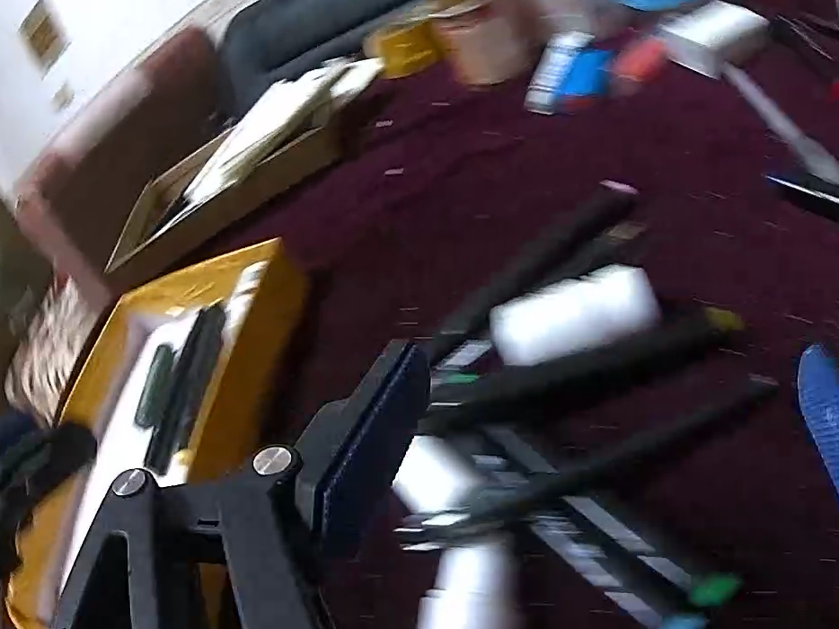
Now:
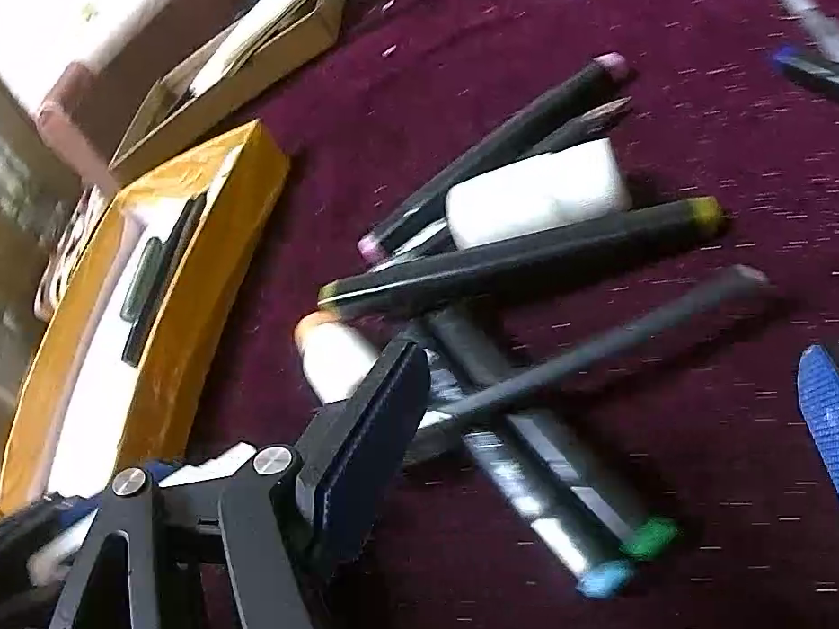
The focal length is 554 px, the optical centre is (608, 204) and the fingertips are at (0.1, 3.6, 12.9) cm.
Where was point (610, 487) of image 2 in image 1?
[671, 550]
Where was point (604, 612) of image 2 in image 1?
out of view
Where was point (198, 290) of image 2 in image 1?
[232, 406]
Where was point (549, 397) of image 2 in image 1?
[602, 480]
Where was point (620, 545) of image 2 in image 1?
[686, 598]
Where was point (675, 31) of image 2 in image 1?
[674, 156]
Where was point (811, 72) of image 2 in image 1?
[801, 190]
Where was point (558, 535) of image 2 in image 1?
[631, 599]
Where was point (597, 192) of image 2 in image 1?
[632, 312]
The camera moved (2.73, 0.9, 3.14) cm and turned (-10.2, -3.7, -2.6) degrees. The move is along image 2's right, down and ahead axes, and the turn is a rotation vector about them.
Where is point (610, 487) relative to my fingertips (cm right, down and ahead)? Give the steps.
Same point in image 1: (671, 550)
Lens distortion: too large to triangulate
Depth: about 13.4 cm
Right of the camera: about 0.1 cm
Down from the camera: about 7.5 cm
Offset = (right, down, depth) - fingertips = (0.1, 7.5, 13.4) - (0.1, 3.6, 12.9) = (0.0, 3.9, 0.5) cm
Between the fingers? no
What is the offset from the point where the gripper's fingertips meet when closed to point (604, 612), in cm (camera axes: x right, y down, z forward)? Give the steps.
Same point in image 1: out of view, so can't triangulate
Depth: about 12.2 cm
Right of the camera: about -0.1 cm
Down from the camera: about 11.2 cm
Offset = (right, down, depth) - fingertips = (-0.1, 11.2, 12.2) - (0.1, 3.6, 12.9) = (-0.2, 7.6, -0.7) cm
Between the fingers? no
